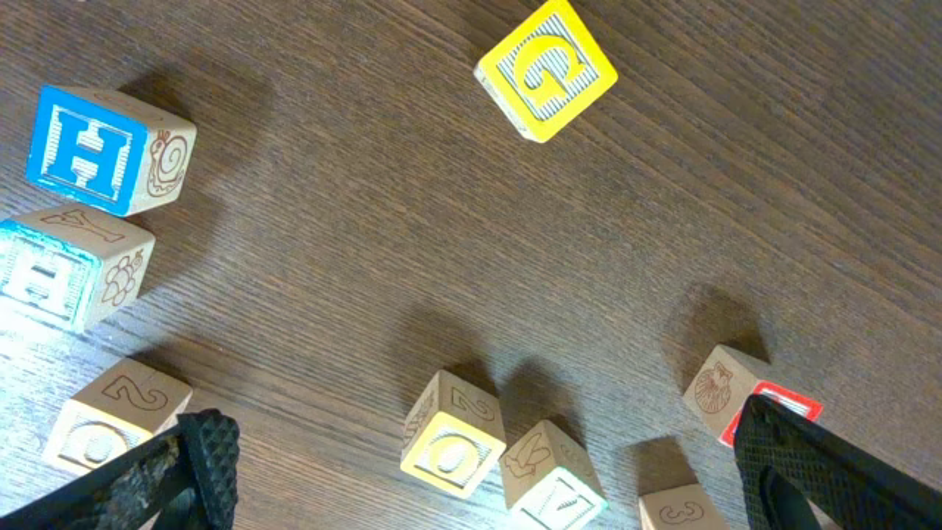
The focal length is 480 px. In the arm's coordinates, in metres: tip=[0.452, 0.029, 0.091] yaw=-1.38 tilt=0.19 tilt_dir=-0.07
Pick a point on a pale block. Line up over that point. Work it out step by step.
Pale block: pixel (125, 407)
Spot straight below the gripper: (458, 283)
Error right in the picture ≈ -0.122 m
Error up in the picture ≈ -0.039 m
Picture right, in the arm's axes = (cos(yaw), sin(yaw)) = (cos(-1.38), sin(-1.38)) = (0.190, -0.982)
Picture up, in the arm's axes = (-sin(yaw), cos(yaw)) = (0.982, 0.190)
Move = error right × picture right + error up × picture up = -0.122 × (0.190, -0.982) + (-0.039) × (0.982, 0.190) = (-0.061, 0.112) m
Goal = tip + move = (0.452, 0.029) + (-0.061, 0.112) = (0.391, 0.141) m
Distance to move = √((-0.061)² + 0.112²) = 0.128 m
Lined up already (within 0.02 m)? 0.128 ≥ 0.02, so no
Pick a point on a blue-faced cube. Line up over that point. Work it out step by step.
Blue-faced cube: pixel (74, 252)
Spot straight below the gripper: (458, 283)
Error right in the picture ≈ -0.122 m
Error up in the picture ≈ 0.022 m
Picture right, in the arm's axes = (cos(yaw), sin(yaw)) = (cos(-1.38), sin(-1.38)) = (0.190, -0.982)
Picture up, in the arm's axes = (-sin(yaw), cos(yaw)) = (0.982, 0.190)
Move = error right × picture right + error up × picture up = -0.122 × (0.190, -0.982) + 0.022 × (0.982, 0.190) = (-0.002, 0.124) m
Goal = tip + move = (0.452, 0.029) + (-0.002, 0.124) = (0.450, 0.153) m
Distance to move = √((-0.002)² + 0.124²) = 0.124 m
Lined up already (within 0.02 m)? 0.124 ≥ 0.02, so no
